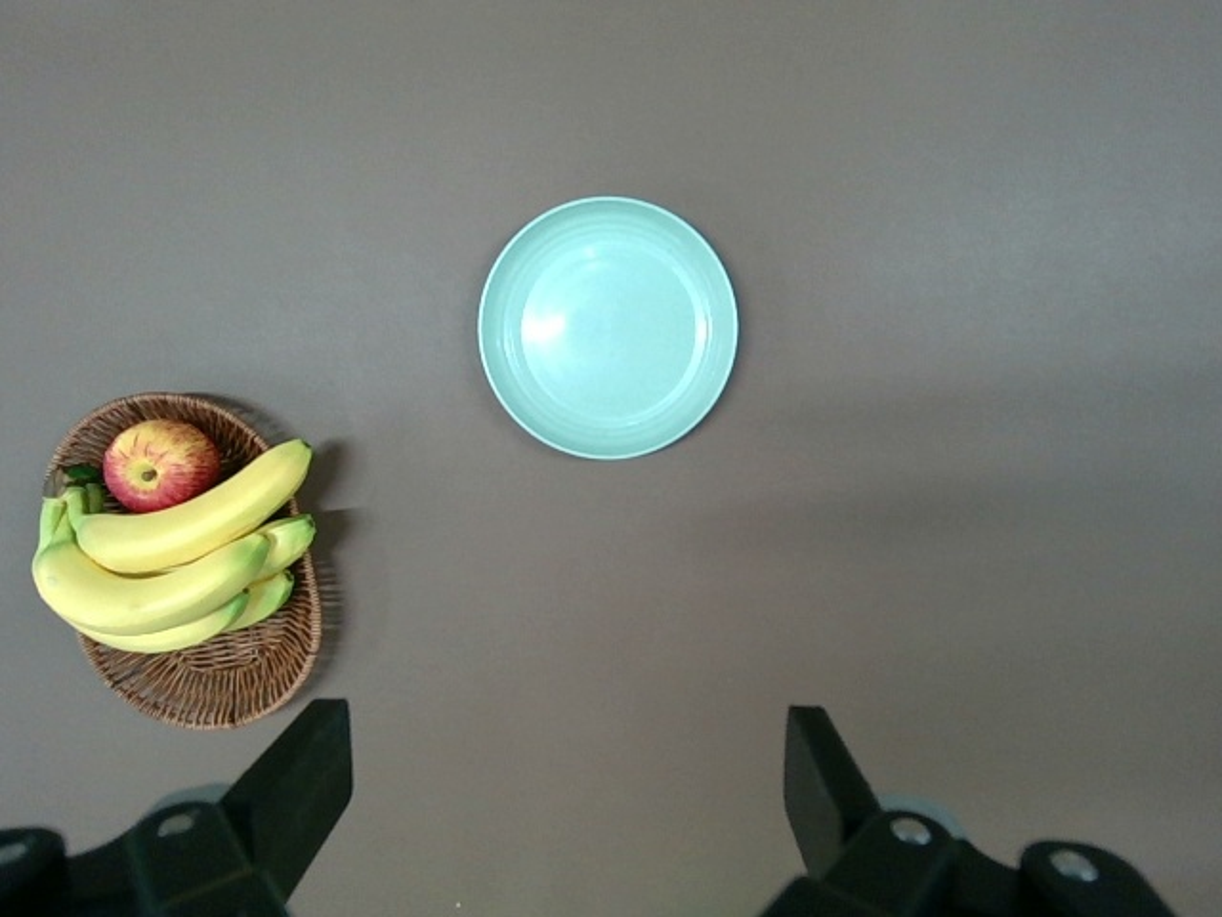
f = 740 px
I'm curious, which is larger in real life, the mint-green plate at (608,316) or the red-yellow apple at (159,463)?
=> the mint-green plate
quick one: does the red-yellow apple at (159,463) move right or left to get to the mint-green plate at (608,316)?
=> right
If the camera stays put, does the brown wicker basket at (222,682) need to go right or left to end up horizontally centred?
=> right
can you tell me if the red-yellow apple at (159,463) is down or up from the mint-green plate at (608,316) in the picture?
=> down
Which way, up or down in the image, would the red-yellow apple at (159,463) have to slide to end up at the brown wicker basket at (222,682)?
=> down
